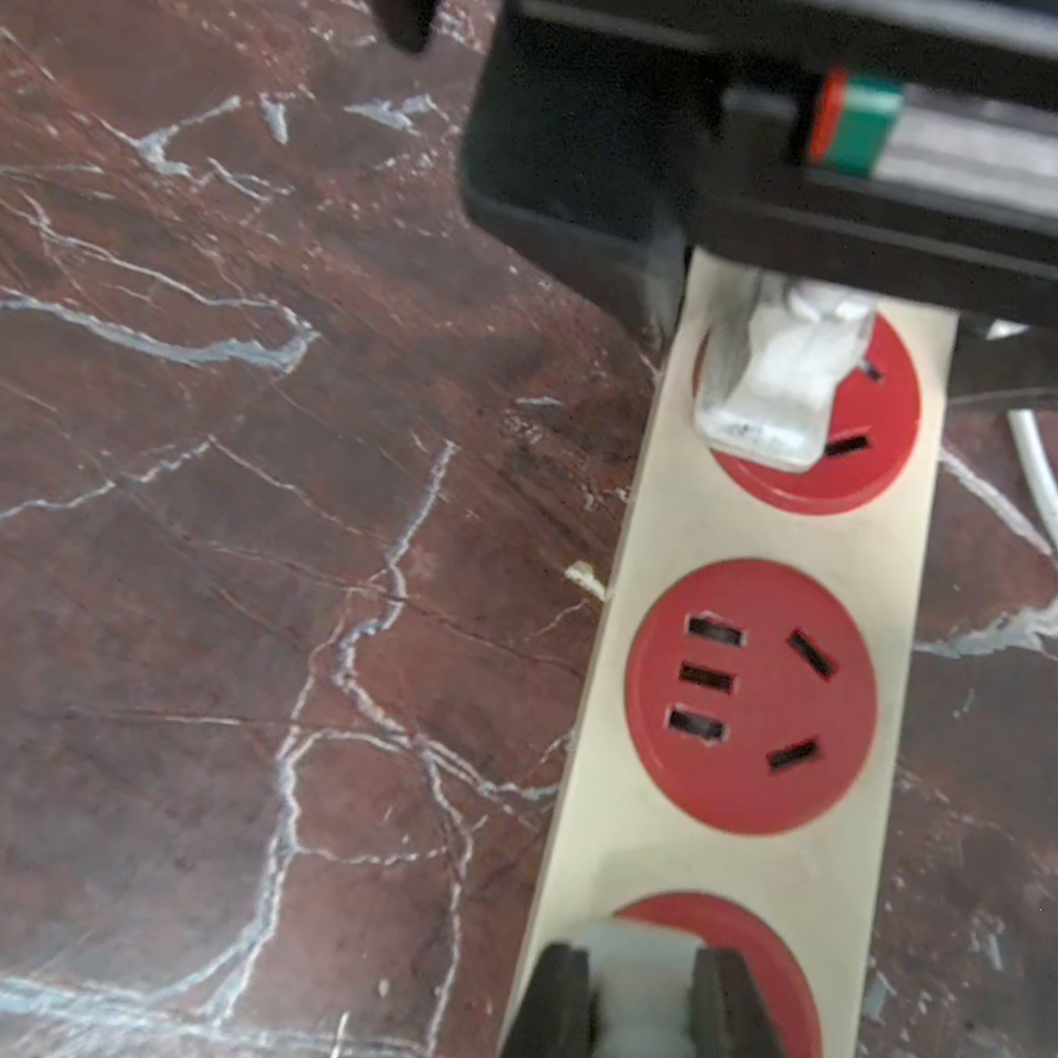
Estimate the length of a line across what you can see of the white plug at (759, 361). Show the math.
Actual size ≈ 2.1 cm
Edges: (704, 343), (838, 388)
Size in the image = sqrt((838 - 704)^2 + (388 - 343)^2) = 141 px
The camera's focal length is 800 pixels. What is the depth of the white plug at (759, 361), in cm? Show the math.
Distance from the camera = focal length * actual size / size in the image = 800 * 2.1 / 141 = 11.9 cm
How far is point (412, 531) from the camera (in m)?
0.14
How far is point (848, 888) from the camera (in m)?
0.11
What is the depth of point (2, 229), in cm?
14.3
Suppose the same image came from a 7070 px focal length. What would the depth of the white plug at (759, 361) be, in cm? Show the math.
Distance from the camera = focal length * actual size / size in the image = 7070 * 2.1 / 141 = 105.3 cm
